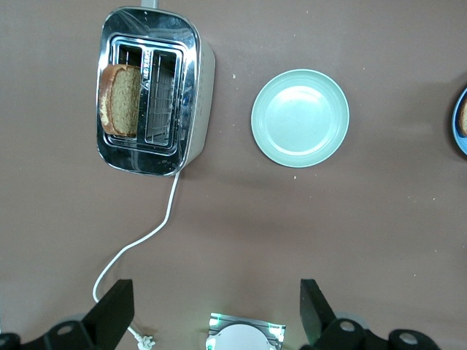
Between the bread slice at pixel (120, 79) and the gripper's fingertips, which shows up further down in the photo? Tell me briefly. In the photo, the gripper's fingertips appear further down.
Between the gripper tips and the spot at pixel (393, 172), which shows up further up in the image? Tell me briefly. The spot at pixel (393, 172) is further up in the image.
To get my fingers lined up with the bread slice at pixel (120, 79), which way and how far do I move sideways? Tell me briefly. Just about 15.5cm to the left.
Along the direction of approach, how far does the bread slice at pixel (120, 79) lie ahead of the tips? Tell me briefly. Around 25.4cm forward.
